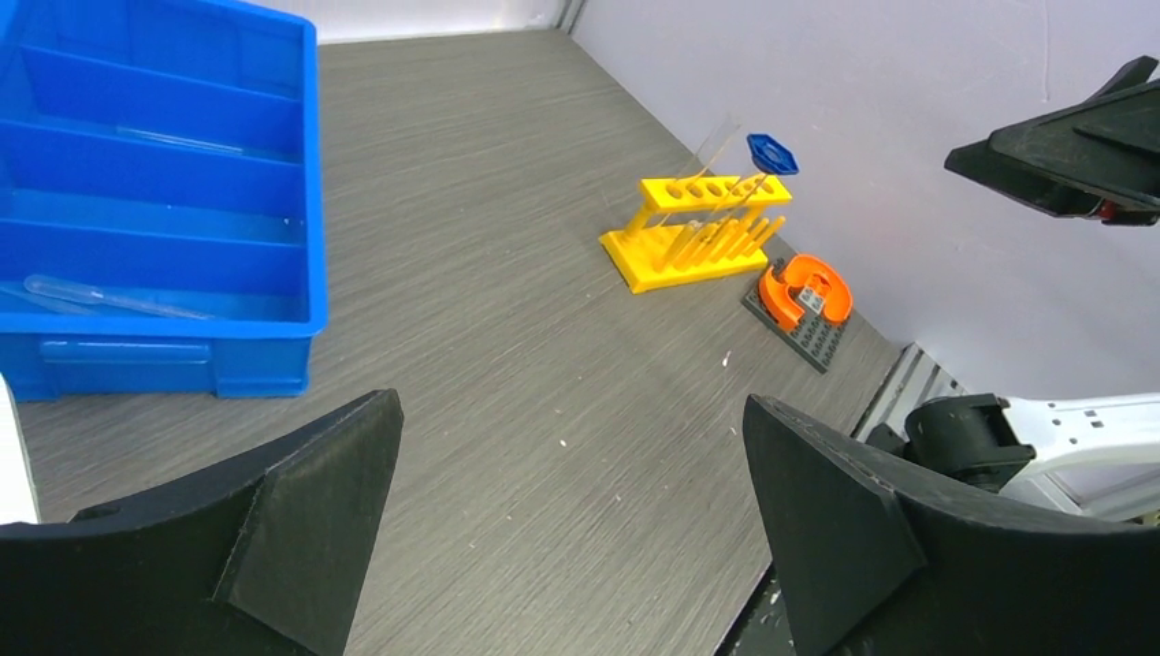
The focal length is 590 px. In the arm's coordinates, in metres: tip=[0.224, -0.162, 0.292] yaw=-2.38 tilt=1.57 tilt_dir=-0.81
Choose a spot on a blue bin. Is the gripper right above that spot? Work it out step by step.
Blue bin: at (163, 171)
Where the gripper would land: (383, 645)
Offset right in the image ≈ -0.223 m
Offset up in the image ≈ 0.282 m
Image right, in the arm's axes = (cos(yaw), sin(yaw)) = (cos(-2.38), sin(-2.38)) = (-0.724, -0.690)
Image up, in the arm's axes = (-sin(yaw), cos(yaw)) = (0.690, -0.724)
Move = offset right · image right + offset up · image up = -0.223 · (-0.724, -0.690) + 0.282 · (0.690, -0.724) = (0.356, -0.050) m
New position = tip + move = (0.224, -0.162) + (0.356, -0.050) = (0.580, -0.212) m
Length of the move = √(0.356² + (-0.050)²) = 0.359 m
Lined up (within 0.02 m)? 0.359 ≥ 0.02, so no
